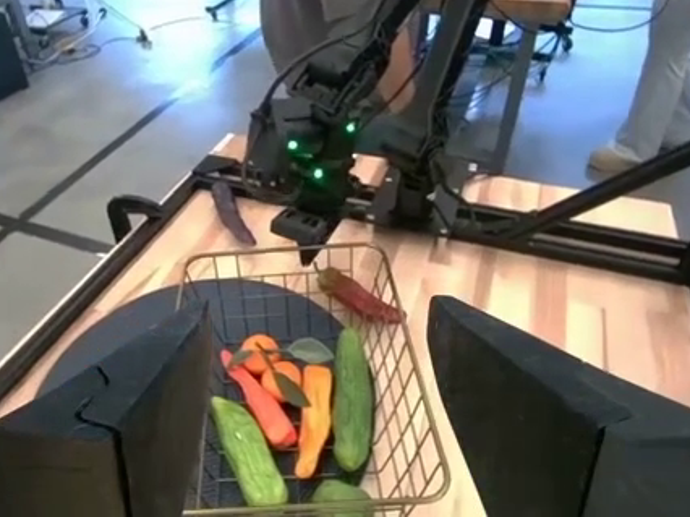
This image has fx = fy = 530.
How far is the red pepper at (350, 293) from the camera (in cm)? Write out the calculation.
Physical span ≈ 11.9 cm
Endpoints: (318, 272), (395, 323)
Span in pixels = √((395 − 318)² + (323 − 272)²) = 92 px
Depth = focal length × physical span ÷ span in pixels = 530 × 11.9 ÷ 92 = 68.6 cm
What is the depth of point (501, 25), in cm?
329.0
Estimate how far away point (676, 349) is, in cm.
59.5
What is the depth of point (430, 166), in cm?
71.8
